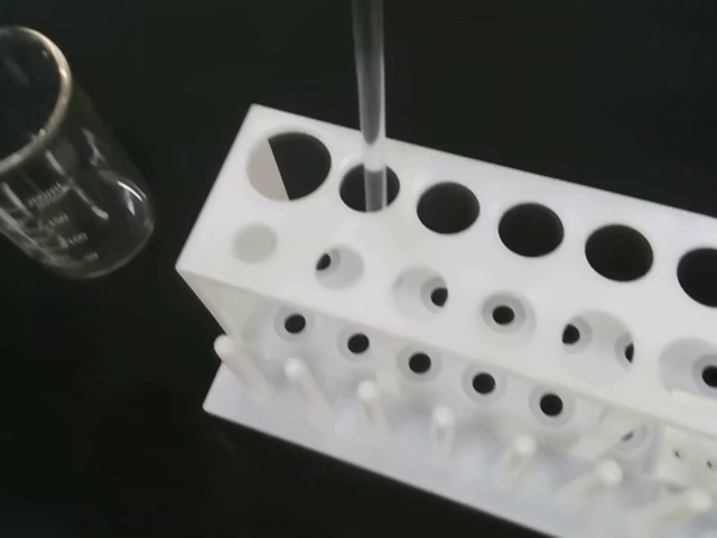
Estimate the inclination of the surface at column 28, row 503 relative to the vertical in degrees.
About 90 deg.
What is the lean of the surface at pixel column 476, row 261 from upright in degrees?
About 89 deg.
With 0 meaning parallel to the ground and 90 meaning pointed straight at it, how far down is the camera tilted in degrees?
About 66 deg.
